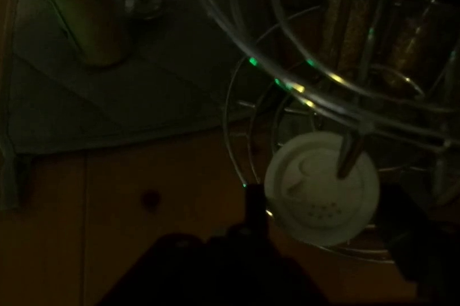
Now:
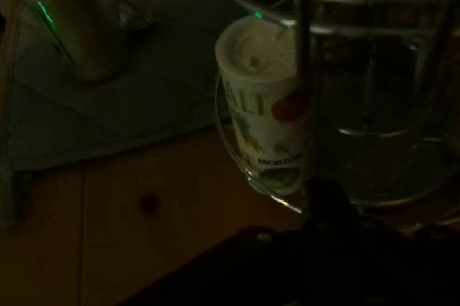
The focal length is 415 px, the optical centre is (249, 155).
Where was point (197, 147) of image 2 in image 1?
[199, 148]
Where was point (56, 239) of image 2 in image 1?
[59, 226]
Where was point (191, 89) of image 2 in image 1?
[196, 87]
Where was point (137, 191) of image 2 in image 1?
[139, 186]
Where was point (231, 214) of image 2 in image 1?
[228, 219]
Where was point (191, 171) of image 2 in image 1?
[192, 172]
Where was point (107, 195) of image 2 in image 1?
[110, 187]
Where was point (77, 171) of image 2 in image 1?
[79, 159]
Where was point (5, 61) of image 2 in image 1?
[3, 29]
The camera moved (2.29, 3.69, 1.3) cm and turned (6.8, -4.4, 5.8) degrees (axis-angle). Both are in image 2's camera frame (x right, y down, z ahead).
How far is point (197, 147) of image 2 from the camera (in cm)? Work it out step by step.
In image 1: (199, 148)
Lens distortion: small
Corrected for the turn = (199, 148) rotated by (-6.8, 4.4, -5.8) degrees = (233, 201)
Shift in y = 201 - 147 = 54 px
Pixels from centre = 201 - 155 = 46 px
Depth = (focal length * move down - pixels from centre * move ahead) / shift = (415 * 3.69 - 46 * 1.3) / 54 = (1531.35 - 59.8) / 54 = 1471.55 / 54 = 27.3 cm
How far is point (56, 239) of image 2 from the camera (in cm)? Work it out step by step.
In image 1: (59, 226)
Lens distortion: small
Corrected for the turn = (59, 226) rotated by (-6.8, 4.4, -5.8) degrees = (102, 292)
Shift in y = 292 - 239 = 53 px
Pixels from centre = 292 - 155 = 137 px
Depth = (focal length * move down - pixels from centre * move ahead) / shift = (415 * 3.69 - 137 * 1.3) / 53 = (1531.35 - 178.1) / 53 = 1353.25 / 53 = 25.5 cm
